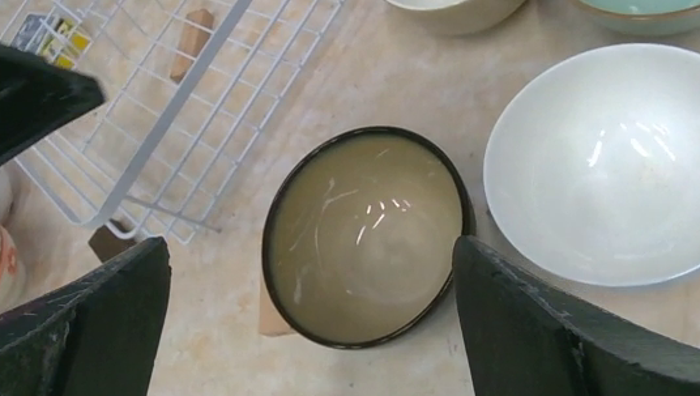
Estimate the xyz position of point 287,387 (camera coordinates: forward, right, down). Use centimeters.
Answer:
(36.8, -4.0, 12.1)

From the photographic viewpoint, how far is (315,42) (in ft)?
1.53

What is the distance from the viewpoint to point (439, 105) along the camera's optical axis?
38.9cm

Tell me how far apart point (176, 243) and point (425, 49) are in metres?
0.25

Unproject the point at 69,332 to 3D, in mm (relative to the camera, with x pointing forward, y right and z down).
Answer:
(88, -44, 21)

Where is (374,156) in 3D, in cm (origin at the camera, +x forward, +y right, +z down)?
(33.4, 1.4, -2.5)

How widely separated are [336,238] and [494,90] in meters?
0.14

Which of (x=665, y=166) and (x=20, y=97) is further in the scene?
(x=665, y=166)

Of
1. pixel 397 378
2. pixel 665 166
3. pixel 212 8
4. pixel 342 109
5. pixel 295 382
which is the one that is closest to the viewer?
pixel 665 166

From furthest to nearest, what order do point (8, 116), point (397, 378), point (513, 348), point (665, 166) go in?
1. point (397, 378)
2. point (665, 166)
3. point (8, 116)
4. point (513, 348)

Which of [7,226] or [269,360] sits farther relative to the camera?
[7,226]

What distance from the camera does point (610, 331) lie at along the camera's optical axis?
8.8 cm

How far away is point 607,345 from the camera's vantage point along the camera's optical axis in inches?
3.15

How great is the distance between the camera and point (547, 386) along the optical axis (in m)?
0.09

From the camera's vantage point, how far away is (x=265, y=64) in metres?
0.49

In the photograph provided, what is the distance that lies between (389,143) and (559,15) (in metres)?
0.15

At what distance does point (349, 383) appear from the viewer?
35.0cm

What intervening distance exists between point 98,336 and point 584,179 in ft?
0.93

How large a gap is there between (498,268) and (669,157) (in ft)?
0.73

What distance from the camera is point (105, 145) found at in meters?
0.56

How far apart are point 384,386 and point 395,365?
0.044ft

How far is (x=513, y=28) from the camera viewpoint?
38.2cm

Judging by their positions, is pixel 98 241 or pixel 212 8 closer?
pixel 98 241
